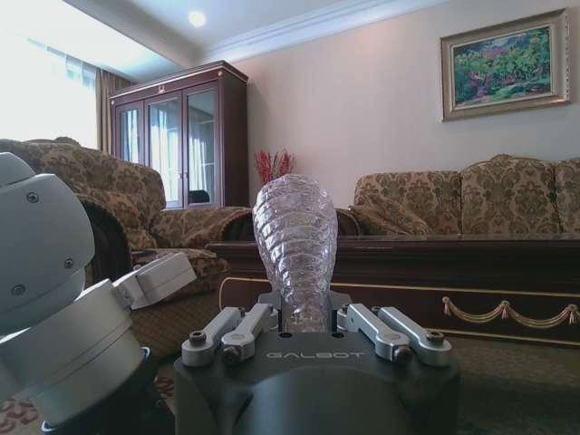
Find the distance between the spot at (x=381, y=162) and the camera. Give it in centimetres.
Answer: About 294.1 centimetres.
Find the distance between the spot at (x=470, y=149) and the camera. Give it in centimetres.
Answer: About 264.0 centimetres.
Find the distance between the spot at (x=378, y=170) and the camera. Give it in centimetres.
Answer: About 295.0 centimetres.
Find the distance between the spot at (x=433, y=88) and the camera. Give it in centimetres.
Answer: About 276.1 centimetres.
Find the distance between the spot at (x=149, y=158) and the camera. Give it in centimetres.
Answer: About 362.0 centimetres.
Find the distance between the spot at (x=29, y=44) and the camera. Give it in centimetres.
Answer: About 320.8 centimetres.
